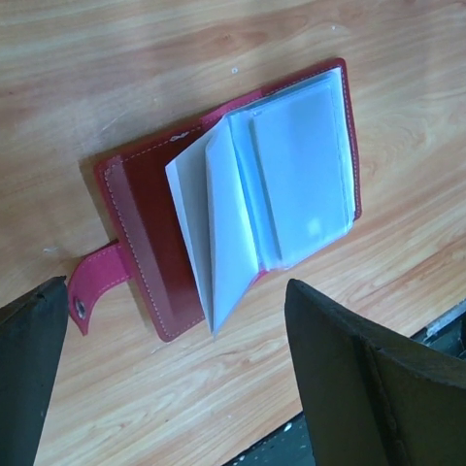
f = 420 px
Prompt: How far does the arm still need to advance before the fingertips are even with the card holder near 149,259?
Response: Approximately 4.1 cm.

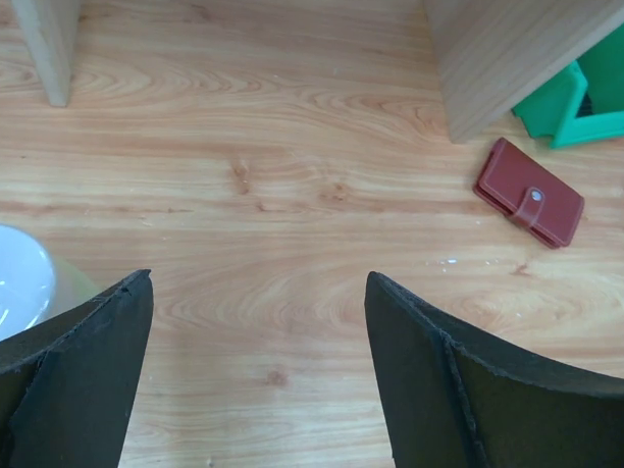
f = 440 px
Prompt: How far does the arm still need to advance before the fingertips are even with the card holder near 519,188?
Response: Approximately 22.1 cm.

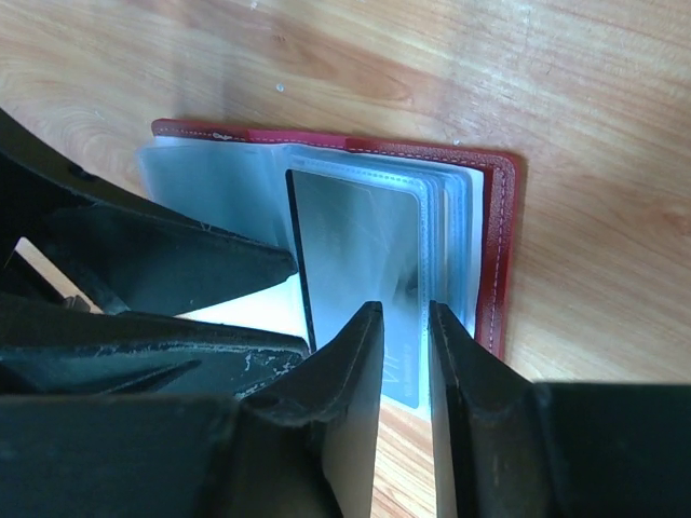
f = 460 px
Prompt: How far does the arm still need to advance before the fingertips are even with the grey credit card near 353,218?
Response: Approximately 2.6 cm.

